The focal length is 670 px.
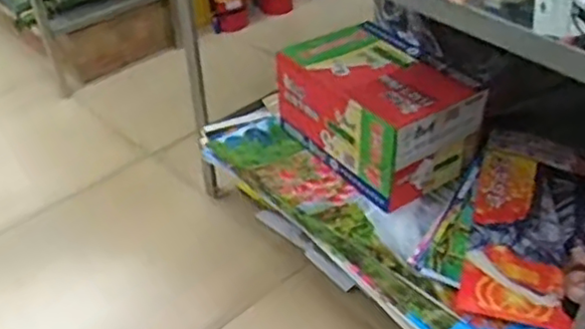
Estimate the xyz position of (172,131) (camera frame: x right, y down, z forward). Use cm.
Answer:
(-33.6, -9.1, 187.9)

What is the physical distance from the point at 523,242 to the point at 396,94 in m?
0.38

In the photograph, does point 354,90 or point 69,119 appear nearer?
point 354,90

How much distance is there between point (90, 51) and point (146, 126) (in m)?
0.37

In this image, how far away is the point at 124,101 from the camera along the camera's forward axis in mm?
1901

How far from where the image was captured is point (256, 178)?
1.39 m

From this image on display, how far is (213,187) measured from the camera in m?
1.67

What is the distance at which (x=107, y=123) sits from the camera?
1.96 metres

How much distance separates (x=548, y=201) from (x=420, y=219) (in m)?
0.26

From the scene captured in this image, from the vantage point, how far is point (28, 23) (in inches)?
76.73

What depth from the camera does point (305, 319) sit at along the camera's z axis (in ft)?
4.75

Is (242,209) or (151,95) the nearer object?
(242,209)

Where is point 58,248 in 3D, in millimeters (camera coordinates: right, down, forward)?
(-545, 196, 1576)

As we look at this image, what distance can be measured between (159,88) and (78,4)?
1.307 ft

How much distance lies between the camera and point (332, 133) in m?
1.42

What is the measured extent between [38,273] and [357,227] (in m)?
0.75

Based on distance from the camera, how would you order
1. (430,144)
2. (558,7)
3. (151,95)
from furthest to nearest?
(151,95) > (430,144) > (558,7)

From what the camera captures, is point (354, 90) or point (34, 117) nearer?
point (354, 90)

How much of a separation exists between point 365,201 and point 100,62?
112.9cm

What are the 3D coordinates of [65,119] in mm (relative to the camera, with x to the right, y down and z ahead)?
(-667, -132, 1990)

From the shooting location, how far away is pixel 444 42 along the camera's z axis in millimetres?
1440

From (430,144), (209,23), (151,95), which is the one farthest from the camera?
(209,23)

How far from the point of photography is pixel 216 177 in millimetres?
1669
